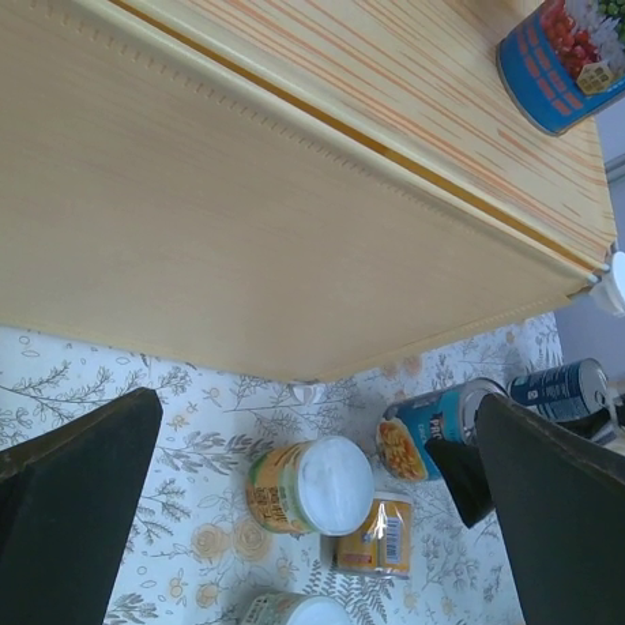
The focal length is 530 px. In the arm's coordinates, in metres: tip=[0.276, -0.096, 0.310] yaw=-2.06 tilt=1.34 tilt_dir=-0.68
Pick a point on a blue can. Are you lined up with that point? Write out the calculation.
Blue can: at (440, 414)
Going straight down, the gripper lands at: (52, 494)
Error right in the picture ≈ 0.276 m
Error up in the picture ≈ 0.075 m
Picture right, in the arm's axes = (cos(yaw), sin(yaw)) = (cos(-2.06), sin(-2.06)) = (-0.470, -0.883)
Picture up, in the arm's axes = (-sin(yaw), cos(yaw)) = (0.883, -0.470)
Move = error right × picture right + error up × picture up = 0.276 × (-0.470, -0.883) + 0.075 × (0.883, -0.470) = (-0.063, -0.279) m
Goal = tip + move = (0.276, -0.096) + (-0.063, -0.279) = (0.213, -0.375) m
Length of the move = √((-0.063)² + (-0.279)²) = 0.286 m
Lined up (within 0.02 m)? 0.286 ≥ 0.02, so no
